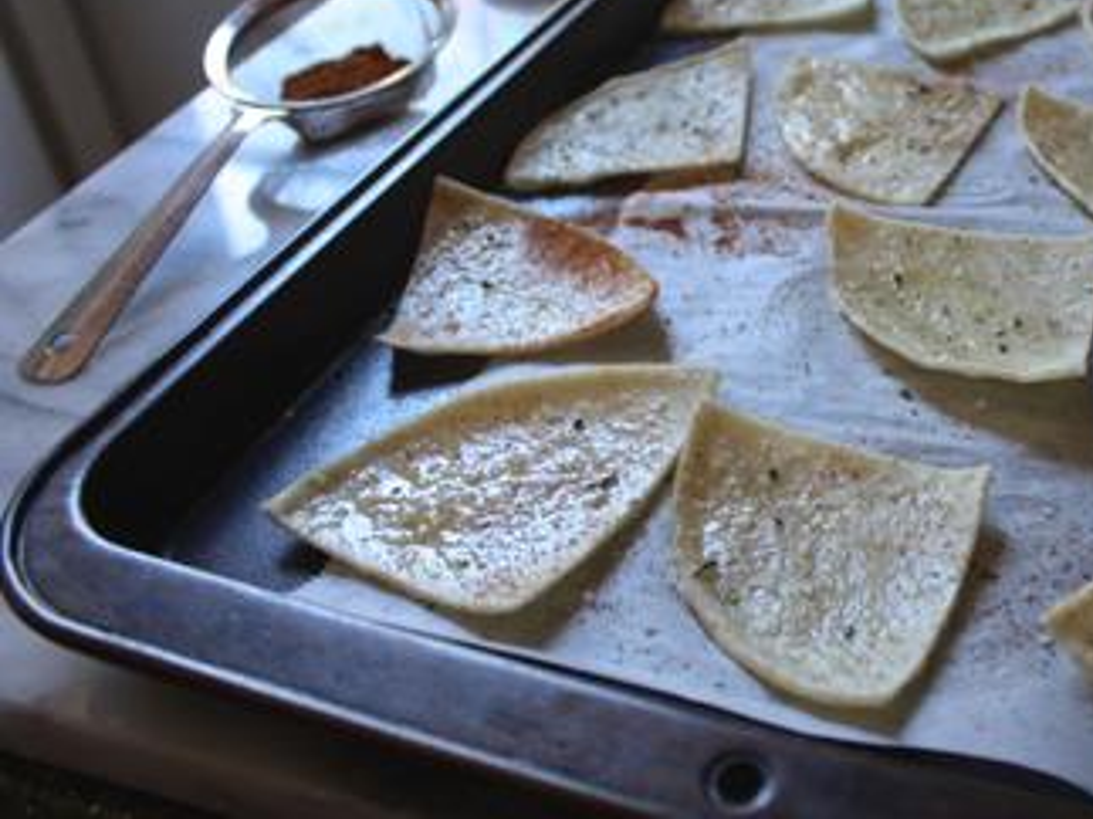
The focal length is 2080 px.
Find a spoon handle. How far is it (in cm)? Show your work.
Pixel: (130, 265)
Endpoints: (35, 380), (252, 113)
Span in the image = √((252 − 35)² + (380 − 113)²) = 344 px
Real span ≈ 9.1 cm
Distance = focal length × real span / span in the image = 2080 × 9.1 / 344 = 55.0 cm
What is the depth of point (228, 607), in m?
0.448
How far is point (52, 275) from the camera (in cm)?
57.3
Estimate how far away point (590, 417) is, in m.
0.524
